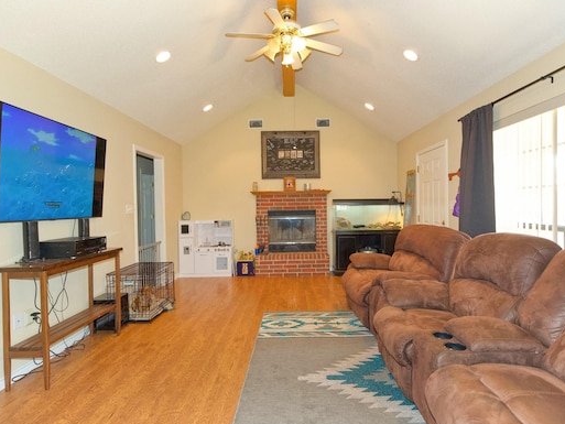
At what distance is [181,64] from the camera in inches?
150

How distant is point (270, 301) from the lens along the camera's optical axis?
4.40 metres

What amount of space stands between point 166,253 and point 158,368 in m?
3.06

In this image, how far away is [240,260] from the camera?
6023 mm

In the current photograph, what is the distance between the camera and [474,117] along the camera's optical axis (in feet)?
10.9

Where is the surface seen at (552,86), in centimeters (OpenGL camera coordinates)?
(202, 94, -250)

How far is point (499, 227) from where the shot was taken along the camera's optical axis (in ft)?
11.0

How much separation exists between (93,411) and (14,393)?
0.68 metres

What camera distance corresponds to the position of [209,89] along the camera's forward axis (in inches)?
191

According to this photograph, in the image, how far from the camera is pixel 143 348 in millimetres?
3034

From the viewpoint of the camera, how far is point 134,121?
4446 mm

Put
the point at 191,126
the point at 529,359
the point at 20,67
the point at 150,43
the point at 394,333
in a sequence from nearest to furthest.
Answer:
1. the point at 529,359
2. the point at 394,333
3. the point at 20,67
4. the point at 150,43
5. the point at 191,126

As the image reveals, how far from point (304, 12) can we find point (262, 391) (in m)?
3.59

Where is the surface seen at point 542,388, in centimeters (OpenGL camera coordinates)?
(102, -69, -133)

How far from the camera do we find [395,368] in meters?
2.13

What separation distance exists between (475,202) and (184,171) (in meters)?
4.86

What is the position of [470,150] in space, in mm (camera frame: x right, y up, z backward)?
(1832, 600, -3289)

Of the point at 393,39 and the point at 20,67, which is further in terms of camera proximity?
the point at 393,39

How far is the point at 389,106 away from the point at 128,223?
12.5 ft

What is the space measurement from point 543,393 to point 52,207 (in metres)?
3.20

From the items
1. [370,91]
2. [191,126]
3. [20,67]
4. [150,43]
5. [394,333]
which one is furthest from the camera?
[191,126]

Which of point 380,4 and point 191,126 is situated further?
point 191,126

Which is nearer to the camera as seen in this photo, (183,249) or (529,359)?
(529,359)
